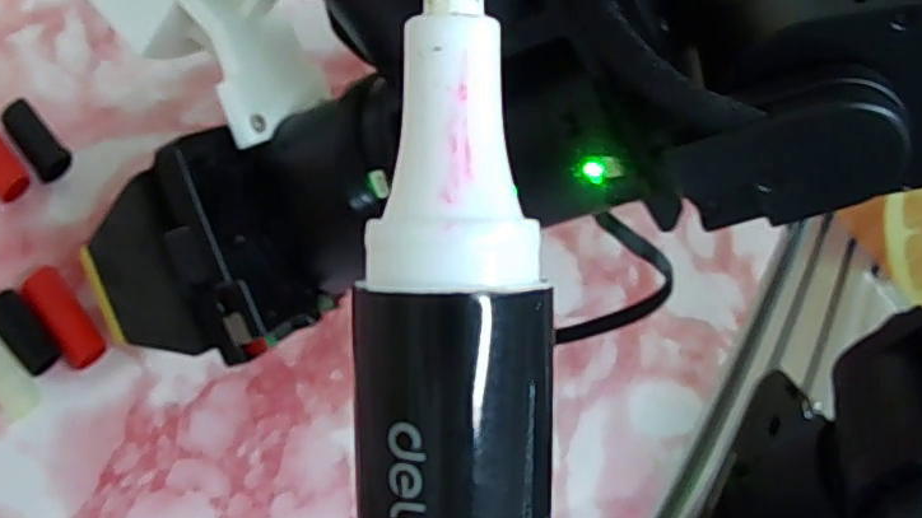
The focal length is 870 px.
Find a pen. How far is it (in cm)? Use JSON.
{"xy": [452, 303], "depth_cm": 5.7}
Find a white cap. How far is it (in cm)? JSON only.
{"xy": [452, 231], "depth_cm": 5.9}
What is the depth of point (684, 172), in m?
0.184
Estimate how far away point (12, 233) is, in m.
0.304
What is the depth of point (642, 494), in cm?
39.3
